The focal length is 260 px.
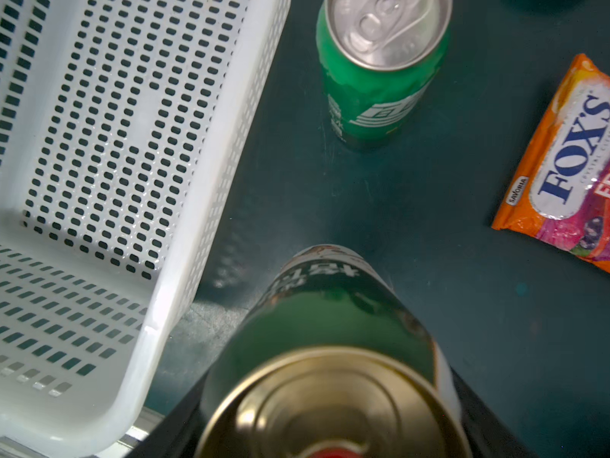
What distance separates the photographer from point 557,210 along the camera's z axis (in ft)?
0.607

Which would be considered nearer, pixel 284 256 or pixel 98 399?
pixel 98 399

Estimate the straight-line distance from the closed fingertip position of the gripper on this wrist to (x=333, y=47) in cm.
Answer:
13.0

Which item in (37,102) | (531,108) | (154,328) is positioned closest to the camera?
(154,328)

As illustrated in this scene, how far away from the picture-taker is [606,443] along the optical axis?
0.205 metres

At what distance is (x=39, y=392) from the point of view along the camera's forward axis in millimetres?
152

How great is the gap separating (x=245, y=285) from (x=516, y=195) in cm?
24.4

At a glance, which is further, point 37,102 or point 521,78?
point 37,102

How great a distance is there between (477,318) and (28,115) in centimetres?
43.8

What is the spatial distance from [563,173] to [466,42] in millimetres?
132

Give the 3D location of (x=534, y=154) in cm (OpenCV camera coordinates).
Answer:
(18.9, -5.7, 19.8)

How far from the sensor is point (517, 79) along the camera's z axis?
211mm

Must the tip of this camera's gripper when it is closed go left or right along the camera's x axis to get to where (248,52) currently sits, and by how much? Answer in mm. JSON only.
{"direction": "left", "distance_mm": 36}

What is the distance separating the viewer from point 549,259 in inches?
8.27

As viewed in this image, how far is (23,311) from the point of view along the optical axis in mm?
187

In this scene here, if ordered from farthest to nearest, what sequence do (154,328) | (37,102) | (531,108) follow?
(37,102), (531,108), (154,328)

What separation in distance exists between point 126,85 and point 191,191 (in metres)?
0.187

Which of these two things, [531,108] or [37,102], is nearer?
[531,108]

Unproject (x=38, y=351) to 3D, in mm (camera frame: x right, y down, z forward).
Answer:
(-160, 69, 168)

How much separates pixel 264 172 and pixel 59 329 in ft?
0.581

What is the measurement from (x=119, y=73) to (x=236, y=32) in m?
0.116

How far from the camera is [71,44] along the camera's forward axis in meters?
0.251

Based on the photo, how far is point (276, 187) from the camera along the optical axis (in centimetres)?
23.7

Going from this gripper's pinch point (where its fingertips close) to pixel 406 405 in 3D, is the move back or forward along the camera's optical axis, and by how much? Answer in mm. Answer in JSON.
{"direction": "back", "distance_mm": 36}

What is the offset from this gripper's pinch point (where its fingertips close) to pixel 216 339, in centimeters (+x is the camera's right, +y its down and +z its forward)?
(-8.9, 4.7, 15.1)

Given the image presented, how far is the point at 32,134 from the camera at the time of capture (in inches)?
10.05

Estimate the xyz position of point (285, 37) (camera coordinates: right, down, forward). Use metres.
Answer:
(-0.017, -0.163, 0.234)
